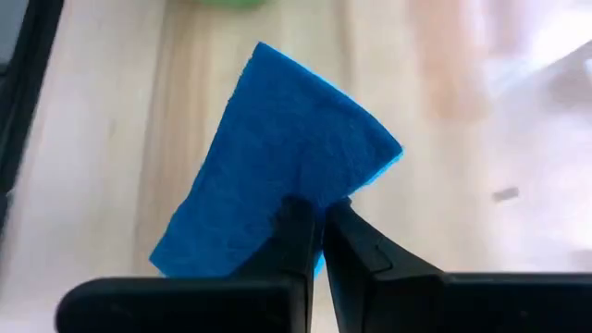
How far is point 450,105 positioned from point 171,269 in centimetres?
18.5

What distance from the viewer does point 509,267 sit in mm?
168

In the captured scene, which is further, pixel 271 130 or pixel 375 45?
pixel 375 45

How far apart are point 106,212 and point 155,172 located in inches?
1.25

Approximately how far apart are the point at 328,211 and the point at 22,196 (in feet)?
0.544

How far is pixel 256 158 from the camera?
104 mm

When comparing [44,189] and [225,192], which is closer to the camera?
[225,192]

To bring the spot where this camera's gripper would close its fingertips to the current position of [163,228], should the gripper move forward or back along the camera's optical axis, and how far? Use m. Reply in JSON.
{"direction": "forward", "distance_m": 0.049}

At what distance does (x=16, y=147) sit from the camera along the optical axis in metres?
0.163

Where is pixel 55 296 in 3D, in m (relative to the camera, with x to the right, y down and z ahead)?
(-0.117, 0.065, 0.146)

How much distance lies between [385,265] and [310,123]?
2.00 inches

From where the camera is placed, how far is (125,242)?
0.509 ft

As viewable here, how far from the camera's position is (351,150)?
0.093m

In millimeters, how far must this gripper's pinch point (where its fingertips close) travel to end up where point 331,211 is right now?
15

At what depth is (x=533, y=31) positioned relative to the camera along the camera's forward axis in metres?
0.215

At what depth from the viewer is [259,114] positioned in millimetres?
102

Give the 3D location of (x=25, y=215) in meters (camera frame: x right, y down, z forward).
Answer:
(-0.140, 0.027, 0.155)

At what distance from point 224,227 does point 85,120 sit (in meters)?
0.121

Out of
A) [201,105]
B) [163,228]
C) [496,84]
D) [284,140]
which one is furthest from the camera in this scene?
[496,84]

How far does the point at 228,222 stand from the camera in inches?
4.35

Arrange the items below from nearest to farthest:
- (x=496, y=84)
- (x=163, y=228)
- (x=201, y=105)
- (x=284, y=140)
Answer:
(x=284, y=140), (x=163, y=228), (x=201, y=105), (x=496, y=84)

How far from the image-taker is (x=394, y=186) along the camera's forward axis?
17.5 centimetres

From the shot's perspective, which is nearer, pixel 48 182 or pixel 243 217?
pixel 243 217

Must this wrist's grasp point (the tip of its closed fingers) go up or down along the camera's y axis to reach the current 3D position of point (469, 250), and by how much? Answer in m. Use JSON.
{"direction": "down", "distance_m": 0.030}

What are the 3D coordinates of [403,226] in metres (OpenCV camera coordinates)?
(0.061, 0.035, 0.169)

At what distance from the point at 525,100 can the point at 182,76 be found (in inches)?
8.79

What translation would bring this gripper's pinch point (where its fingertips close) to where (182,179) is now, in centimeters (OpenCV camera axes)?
(-7.3, -1.0, 5.7)
